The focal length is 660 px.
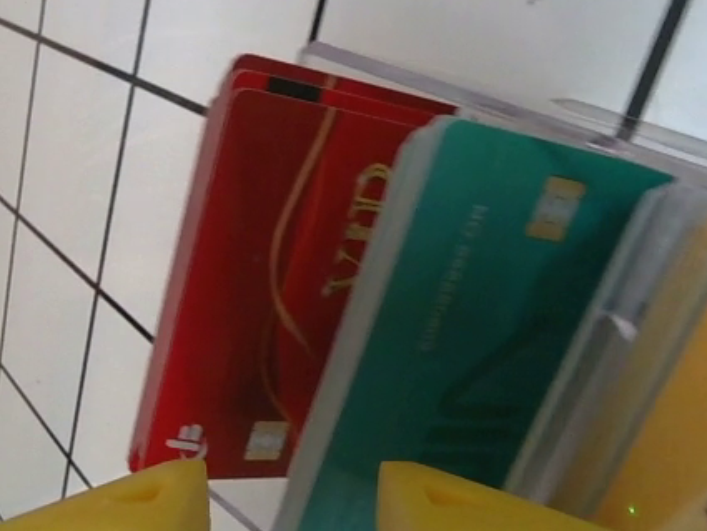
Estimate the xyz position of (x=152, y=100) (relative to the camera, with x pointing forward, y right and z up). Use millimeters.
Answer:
(262, -83, 68)

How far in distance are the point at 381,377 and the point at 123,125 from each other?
0.210m

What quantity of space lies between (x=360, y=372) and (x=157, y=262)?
17.6 cm

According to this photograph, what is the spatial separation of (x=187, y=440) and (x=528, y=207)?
0.083m

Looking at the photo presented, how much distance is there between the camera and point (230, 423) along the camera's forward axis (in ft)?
0.455

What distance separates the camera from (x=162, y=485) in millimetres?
80

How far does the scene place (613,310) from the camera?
0.345 ft

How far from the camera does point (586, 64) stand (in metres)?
0.151

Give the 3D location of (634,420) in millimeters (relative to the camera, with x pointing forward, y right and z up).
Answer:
(101, 41, -23)

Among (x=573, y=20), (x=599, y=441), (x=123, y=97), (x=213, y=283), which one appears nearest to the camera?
(x=599, y=441)

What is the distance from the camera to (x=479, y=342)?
0.116 m

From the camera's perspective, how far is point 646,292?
0.099 metres

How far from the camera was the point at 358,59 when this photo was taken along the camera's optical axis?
0.629ft

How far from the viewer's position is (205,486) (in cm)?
9.1

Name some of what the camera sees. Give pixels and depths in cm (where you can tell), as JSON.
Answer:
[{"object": "teal card", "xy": [468, 315], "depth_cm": 11.3}, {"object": "clear tray", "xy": [586, 115]}, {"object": "red card", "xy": [260, 283], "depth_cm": 12.7}]

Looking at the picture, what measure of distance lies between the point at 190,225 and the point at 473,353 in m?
0.056

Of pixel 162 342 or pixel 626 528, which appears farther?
pixel 162 342

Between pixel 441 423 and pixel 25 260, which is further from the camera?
pixel 25 260
